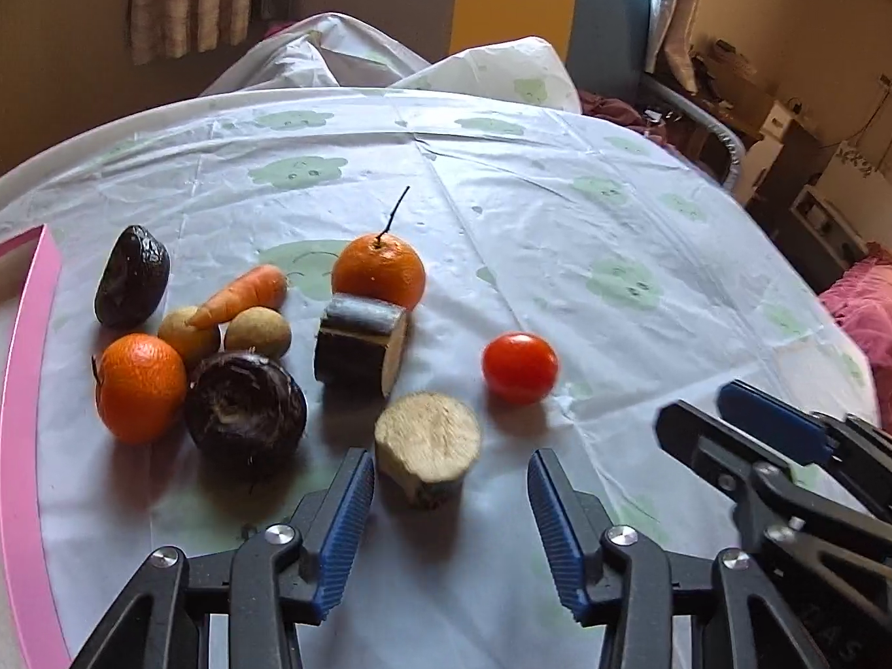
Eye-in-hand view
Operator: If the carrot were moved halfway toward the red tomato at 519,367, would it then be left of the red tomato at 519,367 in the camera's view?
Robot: yes
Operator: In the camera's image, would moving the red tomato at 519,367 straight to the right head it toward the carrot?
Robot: no
